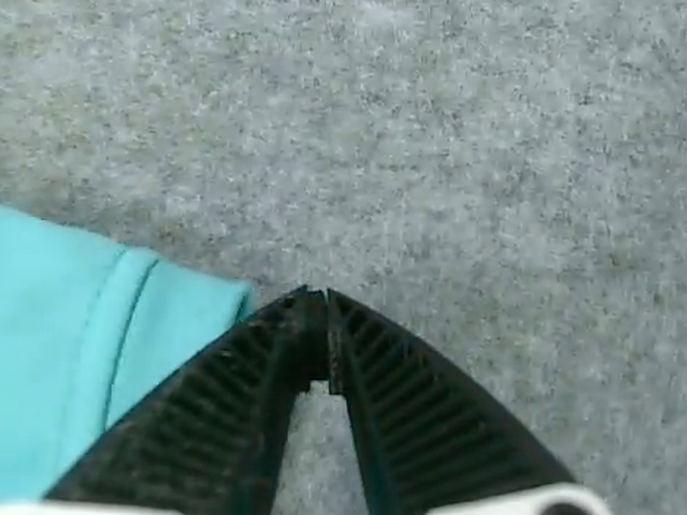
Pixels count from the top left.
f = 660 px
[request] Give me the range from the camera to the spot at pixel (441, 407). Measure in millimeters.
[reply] 102 mm
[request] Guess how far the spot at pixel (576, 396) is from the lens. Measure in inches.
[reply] 6.5 in
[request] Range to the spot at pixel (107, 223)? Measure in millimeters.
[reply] 169 mm
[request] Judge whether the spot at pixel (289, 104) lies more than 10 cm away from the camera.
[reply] yep
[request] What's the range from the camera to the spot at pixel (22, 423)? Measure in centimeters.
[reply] 15.0 cm
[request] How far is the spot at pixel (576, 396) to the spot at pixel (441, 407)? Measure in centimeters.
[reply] 7.7 cm
